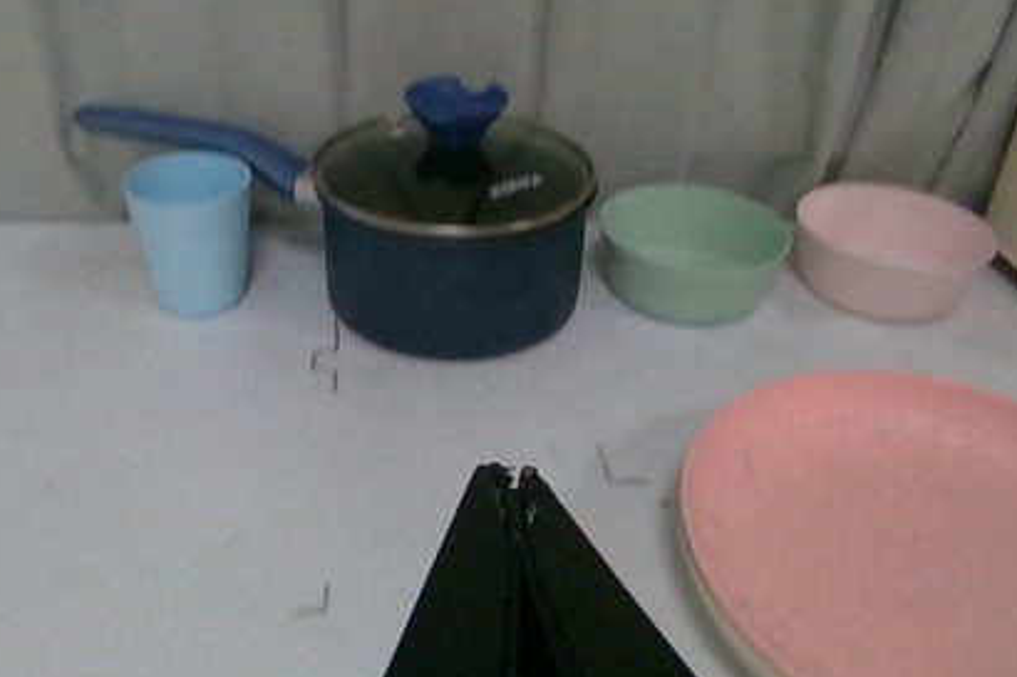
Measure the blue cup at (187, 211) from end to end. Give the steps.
Actual span ≈ 10.2 cm
Edges: (187, 152), (187, 316)
Apparent span = 316 − 152 = 164 px
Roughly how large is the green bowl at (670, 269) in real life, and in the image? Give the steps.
Actual span ≈ 11.0 cm
Edges: (606, 254), (787, 254)
Apparent span = 787 − 606 = 181 px
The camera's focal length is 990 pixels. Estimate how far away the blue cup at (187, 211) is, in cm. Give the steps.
Depth = focal length × actual span / apparent span = 990 × 10.2 / 164 = 61.6 cm
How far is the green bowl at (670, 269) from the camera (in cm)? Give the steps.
Depth = focal length × actual span / apparent span = 990 × 11.0 / 181 = 60.2 cm
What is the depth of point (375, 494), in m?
0.480
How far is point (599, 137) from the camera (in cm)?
66.8
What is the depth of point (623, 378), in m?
0.562
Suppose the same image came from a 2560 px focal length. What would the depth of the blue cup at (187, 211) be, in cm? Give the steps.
Depth = focal length × actual span / apparent span = 2560 × 10.2 / 164 = 159.2 cm
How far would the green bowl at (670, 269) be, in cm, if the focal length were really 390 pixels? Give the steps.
Depth = focal length × actual span / apparent span = 390 × 11.0 / 181 = 23.7 cm
